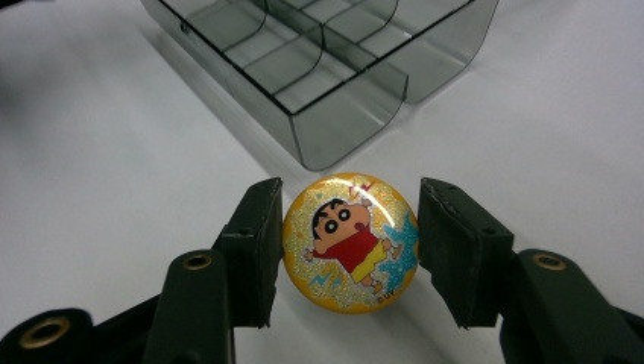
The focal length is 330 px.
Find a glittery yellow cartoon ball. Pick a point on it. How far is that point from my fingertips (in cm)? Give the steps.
Where the fingertips would meet: pixel (347, 201), depth ≈ 11.2 cm
Glittery yellow cartoon ball: pixel (350, 223), depth ≈ 8.9 cm
Ahead = object depth − fingertip depth = 8.9 − 11.2 = -2.3 cm
Right of the fingertips ≈ -0.1 cm
Down from the fingertips ≈ 0.5 cm
Total distance = √(ahead² + right² + down²) = √((-2.3)² + (-0.1)² + 0.5²) = 2.4 cm
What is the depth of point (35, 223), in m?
0.154
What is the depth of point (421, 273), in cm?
11.6
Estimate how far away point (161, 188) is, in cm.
15.8
